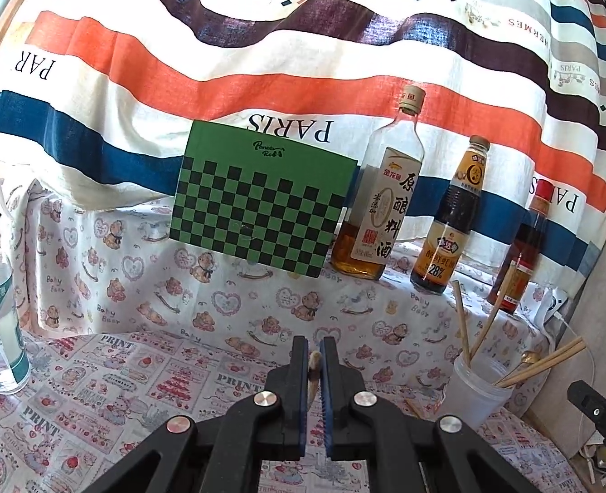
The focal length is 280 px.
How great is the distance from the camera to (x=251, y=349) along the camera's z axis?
1.125ft

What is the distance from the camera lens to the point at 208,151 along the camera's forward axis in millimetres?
260

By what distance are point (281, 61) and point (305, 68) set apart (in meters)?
0.04

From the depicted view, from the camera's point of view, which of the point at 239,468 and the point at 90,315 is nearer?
the point at 239,468

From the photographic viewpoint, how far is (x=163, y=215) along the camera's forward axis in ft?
1.10

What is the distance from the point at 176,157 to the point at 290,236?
20.2 cm

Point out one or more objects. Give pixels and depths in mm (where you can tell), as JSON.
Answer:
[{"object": "green checkered box", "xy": [261, 214], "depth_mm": 281}, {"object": "cup", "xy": [474, 396], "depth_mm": 252}, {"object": "wooden chopstick", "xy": [314, 368]}]

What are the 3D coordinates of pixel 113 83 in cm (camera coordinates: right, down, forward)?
(-23.4, -20.9, 24.2)

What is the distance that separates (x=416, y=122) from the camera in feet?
1.02

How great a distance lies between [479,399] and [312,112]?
0.44 meters

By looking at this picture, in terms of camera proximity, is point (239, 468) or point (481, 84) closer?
point (239, 468)

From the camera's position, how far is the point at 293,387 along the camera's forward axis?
0.272 feet

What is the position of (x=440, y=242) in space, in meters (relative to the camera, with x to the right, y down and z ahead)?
(0.195, -0.009, 0.362)

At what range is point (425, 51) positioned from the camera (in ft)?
0.98

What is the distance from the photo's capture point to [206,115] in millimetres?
314

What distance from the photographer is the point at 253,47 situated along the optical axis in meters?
0.29

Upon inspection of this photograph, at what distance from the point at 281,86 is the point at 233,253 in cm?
23.1

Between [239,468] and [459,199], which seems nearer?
[239,468]
